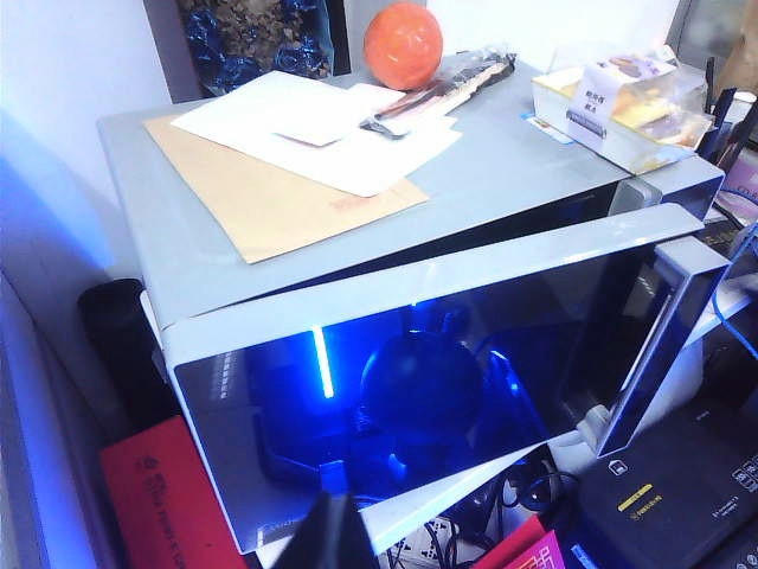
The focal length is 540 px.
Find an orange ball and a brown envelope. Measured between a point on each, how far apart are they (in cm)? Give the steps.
Orange ball: at (404, 36), depth ≈ 47.6 cm
Brown envelope: at (272, 210), depth ≈ 37.4 cm
Offset across the image ≈ 19.2 cm
Depth offset = 47.6 - 37.4 = 10.2 cm
Total distance = √(offset across the image² + depth offset²) = √(19.2² + 10.2²) = 21.7 cm
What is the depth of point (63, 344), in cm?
86.1
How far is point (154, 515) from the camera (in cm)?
67.0
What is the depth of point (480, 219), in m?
0.38
